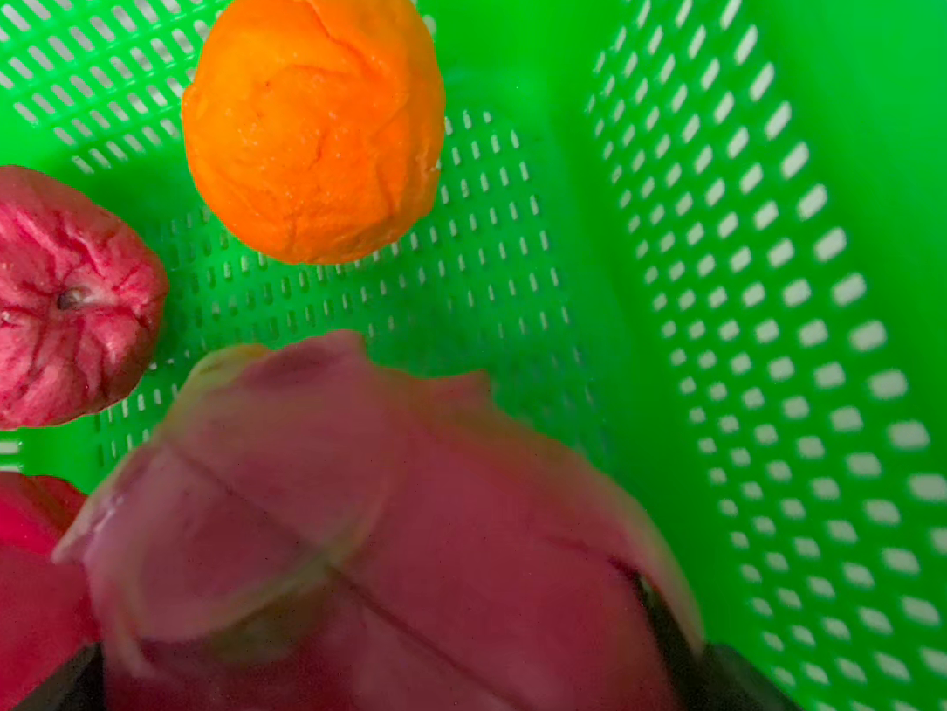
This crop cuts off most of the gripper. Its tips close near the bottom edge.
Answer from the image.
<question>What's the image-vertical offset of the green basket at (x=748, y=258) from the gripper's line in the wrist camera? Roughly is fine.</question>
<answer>up: 0.05 metres</answer>
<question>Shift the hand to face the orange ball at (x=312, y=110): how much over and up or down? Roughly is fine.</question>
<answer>left: 0.02 metres; up: 0.07 metres</answer>
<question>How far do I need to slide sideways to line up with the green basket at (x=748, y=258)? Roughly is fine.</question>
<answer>right: 0.07 metres</answer>
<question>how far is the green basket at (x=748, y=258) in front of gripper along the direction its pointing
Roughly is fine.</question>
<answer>0.05 metres</answer>
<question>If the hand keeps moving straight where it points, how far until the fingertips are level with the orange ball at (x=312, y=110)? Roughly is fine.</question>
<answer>0.08 metres</answer>
